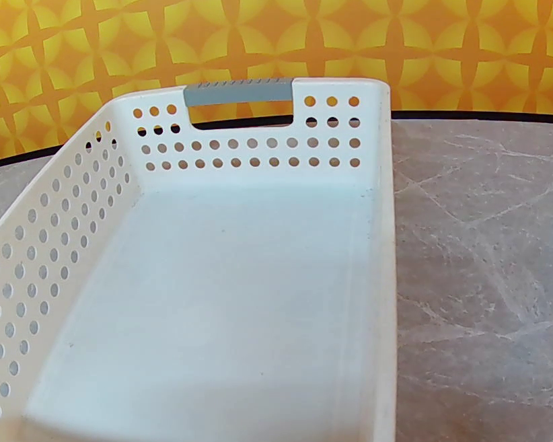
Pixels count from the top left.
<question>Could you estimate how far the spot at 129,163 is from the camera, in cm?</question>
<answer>34.3 centimeters</answer>
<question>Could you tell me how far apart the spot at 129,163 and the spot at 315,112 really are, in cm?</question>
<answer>15.2 centimeters</answer>
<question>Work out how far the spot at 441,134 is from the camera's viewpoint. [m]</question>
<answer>0.381 meters</answer>
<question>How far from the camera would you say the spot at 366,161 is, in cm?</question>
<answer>30.8 centimeters</answer>
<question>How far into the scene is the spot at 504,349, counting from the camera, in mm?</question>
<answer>207 millimeters</answer>
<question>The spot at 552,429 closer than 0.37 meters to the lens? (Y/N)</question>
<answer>Y</answer>
